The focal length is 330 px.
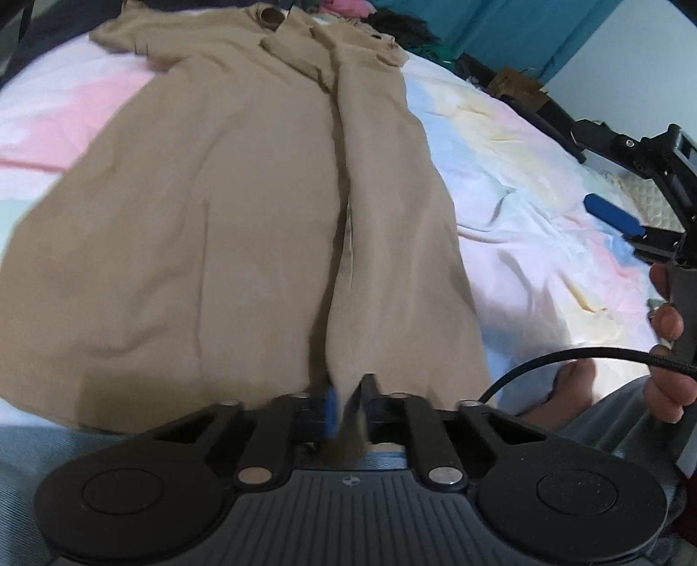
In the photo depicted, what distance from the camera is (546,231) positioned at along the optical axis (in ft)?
1.366

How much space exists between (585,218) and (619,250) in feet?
0.494

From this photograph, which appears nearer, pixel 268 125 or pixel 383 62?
pixel 268 125

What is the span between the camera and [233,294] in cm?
16.6

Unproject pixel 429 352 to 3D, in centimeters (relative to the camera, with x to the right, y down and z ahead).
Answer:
(4.4, 3.0, 18.6)

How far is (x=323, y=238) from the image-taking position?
0.676 feet

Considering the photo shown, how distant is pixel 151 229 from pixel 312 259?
0.099 m

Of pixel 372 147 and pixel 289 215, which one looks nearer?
pixel 289 215

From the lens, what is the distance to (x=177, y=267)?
0.156 metres

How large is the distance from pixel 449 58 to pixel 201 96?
1366 mm

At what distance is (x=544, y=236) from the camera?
0.404 m

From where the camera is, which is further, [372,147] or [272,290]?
[372,147]

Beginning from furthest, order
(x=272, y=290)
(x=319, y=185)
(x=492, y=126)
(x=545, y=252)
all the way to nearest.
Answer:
(x=492, y=126) → (x=545, y=252) → (x=319, y=185) → (x=272, y=290)

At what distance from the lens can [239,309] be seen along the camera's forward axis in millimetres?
164

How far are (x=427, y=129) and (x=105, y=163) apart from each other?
394mm

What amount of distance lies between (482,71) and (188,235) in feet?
6.536

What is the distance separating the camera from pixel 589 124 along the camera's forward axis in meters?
0.133

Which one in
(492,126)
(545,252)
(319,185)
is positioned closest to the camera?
(319,185)

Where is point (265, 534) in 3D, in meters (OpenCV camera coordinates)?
(-0.015, 0.040, 0.043)

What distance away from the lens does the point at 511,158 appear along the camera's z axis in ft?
1.793

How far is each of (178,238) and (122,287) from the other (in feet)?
0.144

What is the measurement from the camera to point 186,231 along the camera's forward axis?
0.548ft

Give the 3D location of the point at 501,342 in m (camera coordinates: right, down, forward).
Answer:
(0.132, 0.038, 0.268)
